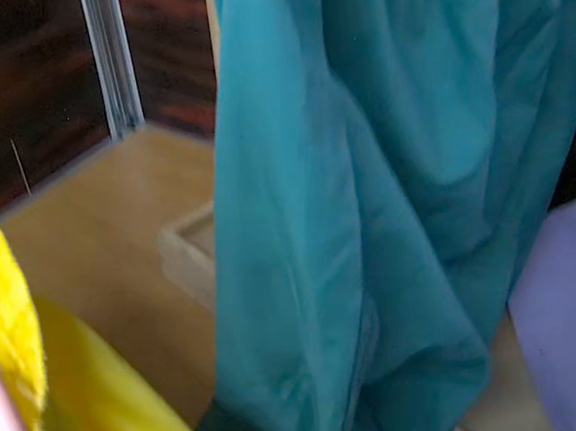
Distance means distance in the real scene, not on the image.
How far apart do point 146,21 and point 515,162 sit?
0.62m

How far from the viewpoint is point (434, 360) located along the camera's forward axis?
35.8 centimetres

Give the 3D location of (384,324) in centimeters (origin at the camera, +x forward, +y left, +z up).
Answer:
(30.9, -4.8, -5.3)

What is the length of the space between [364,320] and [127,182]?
607 millimetres

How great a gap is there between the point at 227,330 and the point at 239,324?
0.037 ft

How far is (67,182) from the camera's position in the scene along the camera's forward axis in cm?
81.2

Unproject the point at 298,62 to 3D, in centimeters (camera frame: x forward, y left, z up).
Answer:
(21.4, -0.2, 4.8)

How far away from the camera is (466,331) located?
343 mm

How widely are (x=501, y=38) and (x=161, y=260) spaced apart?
40.2 cm

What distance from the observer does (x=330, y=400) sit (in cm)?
26.2

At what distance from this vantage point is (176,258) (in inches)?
23.80

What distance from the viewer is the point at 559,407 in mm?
477

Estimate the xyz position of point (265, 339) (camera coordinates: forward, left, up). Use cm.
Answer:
(29.1, 1.2, -5.8)

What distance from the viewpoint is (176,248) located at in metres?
0.60

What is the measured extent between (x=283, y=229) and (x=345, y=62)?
0.07 metres

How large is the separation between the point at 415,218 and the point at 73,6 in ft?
2.38

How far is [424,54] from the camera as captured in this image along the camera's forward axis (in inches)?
11.33

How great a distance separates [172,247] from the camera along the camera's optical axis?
0.60 metres
